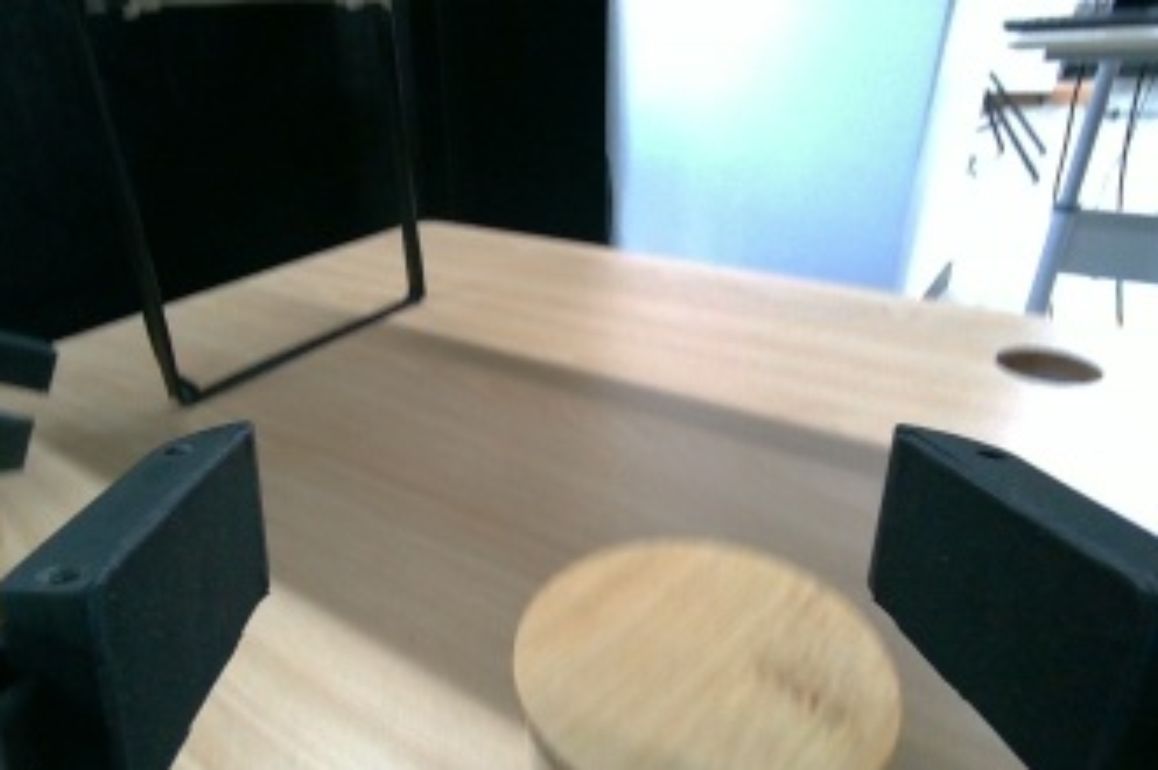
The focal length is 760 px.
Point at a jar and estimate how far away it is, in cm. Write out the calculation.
Location: (697, 691)
Edge pixels: (516, 689), (897, 689)
Size in pixels = 897 - 516 = 381 px
Actual size ≈ 6.5 cm
Depth = focal length · actual size / size in pixels = 760 · 6.5 / 381 = 13.0 cm
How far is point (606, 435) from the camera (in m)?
0.37
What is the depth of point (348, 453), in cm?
37.2
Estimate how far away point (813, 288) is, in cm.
54.3
